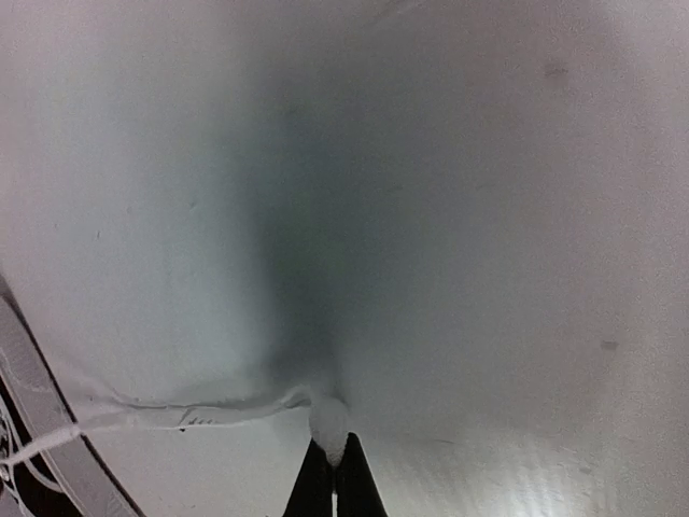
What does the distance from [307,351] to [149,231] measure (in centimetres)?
6.5

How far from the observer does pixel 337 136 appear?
0.079m

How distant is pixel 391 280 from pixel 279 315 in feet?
0.109

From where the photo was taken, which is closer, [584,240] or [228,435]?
[584,240]

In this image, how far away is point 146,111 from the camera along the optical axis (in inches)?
3.90

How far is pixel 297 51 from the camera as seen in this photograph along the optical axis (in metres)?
0.076

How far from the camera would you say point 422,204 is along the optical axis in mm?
76

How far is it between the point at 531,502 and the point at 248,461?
0.102m

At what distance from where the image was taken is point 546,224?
0.219ft

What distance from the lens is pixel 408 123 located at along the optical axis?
72mm

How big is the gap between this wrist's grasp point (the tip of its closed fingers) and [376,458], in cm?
1.5

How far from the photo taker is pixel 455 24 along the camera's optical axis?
0.062 m

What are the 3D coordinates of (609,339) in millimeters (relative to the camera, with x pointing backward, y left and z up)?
(-66, -61, -18)

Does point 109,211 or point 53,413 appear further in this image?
point 53,413

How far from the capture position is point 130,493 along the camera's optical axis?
206 mm

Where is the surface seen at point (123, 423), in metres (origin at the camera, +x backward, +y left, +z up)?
(-0.165, 0.116, -0.089)

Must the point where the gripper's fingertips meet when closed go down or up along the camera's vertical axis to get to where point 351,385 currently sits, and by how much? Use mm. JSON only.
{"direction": "up", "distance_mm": 17}

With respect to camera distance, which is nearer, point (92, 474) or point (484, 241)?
point (484, 241)

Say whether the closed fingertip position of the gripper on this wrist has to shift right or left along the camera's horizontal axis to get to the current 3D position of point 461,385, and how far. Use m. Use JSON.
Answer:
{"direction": "right", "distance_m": 0.028}

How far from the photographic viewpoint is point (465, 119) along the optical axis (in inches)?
2.66

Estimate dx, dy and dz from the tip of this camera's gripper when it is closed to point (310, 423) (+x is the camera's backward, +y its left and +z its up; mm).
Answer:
(-12, 10, 1)

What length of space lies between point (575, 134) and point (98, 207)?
0.151 m

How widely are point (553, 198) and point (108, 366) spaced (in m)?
0.188

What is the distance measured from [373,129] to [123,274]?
106 mm

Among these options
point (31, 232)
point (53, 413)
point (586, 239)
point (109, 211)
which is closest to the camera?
point (586, 239)

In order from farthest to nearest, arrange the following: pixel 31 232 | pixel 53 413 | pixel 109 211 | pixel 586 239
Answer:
pixel 53 413, pixel 31 232, pixel 109 211, pixel 586 239

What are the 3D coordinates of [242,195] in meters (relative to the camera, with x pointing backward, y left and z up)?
(-0.093, 0.024, 0.017)
